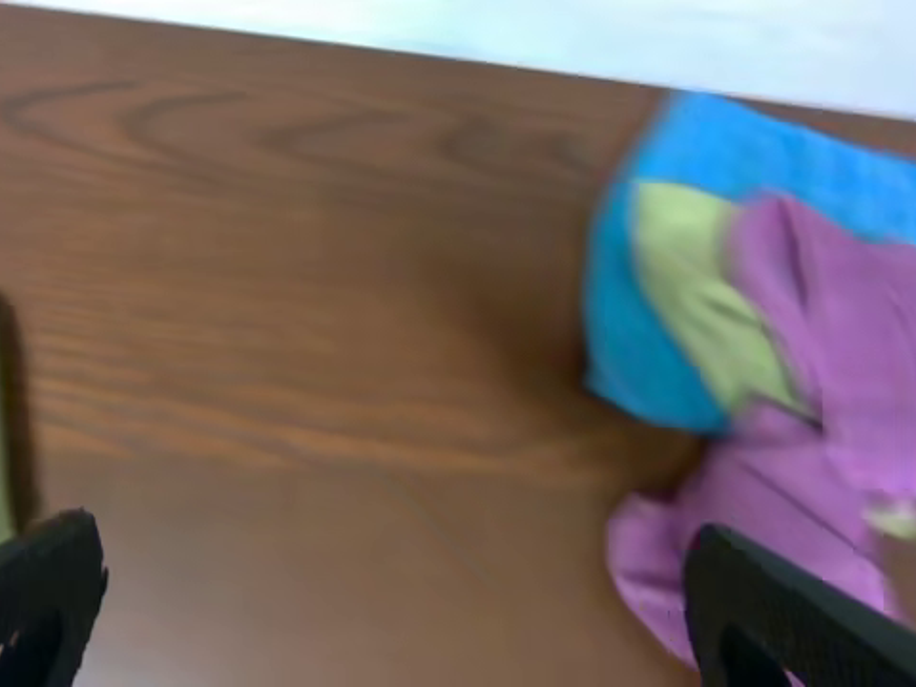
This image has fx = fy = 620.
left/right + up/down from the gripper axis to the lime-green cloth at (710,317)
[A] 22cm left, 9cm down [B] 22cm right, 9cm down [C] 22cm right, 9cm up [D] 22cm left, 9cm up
[B] 22cm right, 9cm down
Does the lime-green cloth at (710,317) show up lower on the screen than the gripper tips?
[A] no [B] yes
[A] no
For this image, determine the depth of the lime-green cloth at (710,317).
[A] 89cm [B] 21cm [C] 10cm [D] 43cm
[D] 43cm
